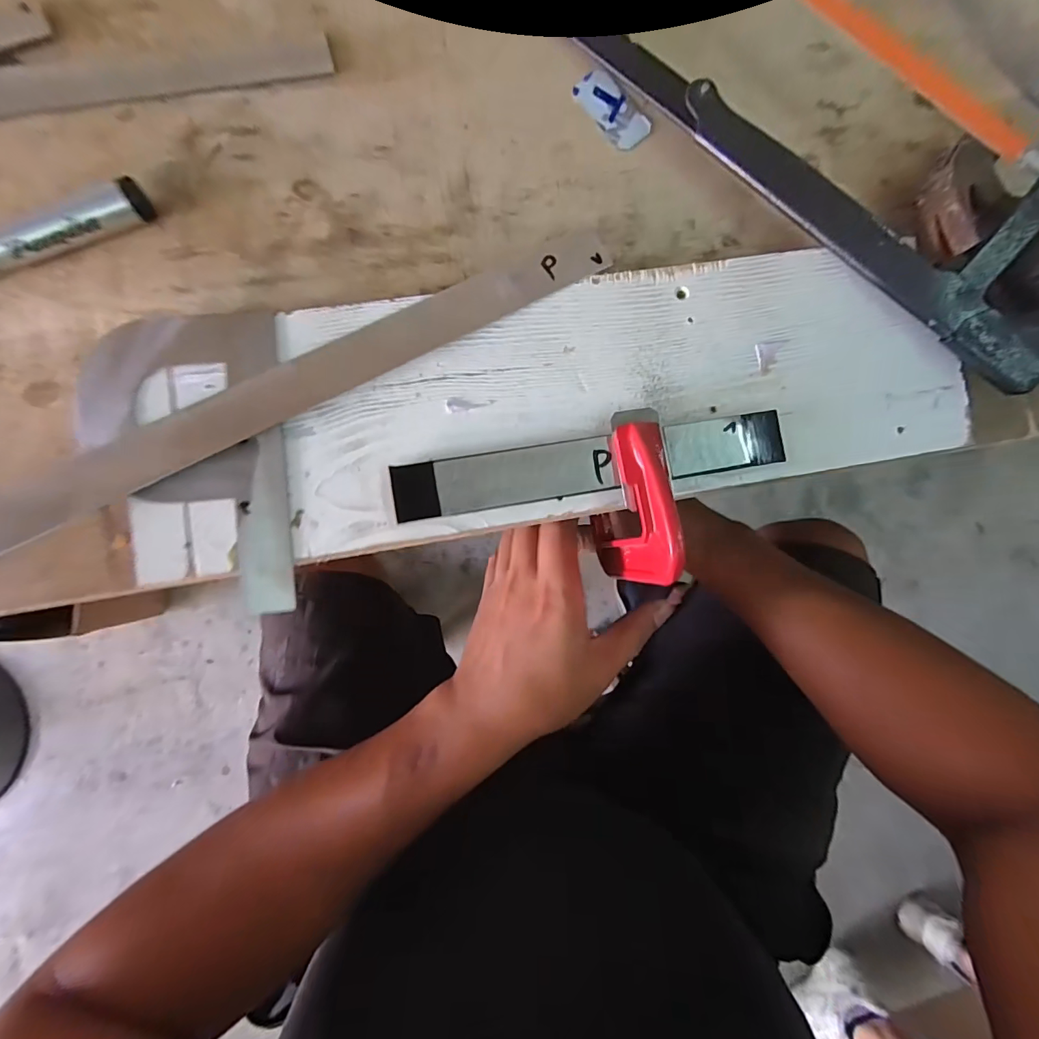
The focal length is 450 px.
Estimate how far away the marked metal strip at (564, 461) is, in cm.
22.5
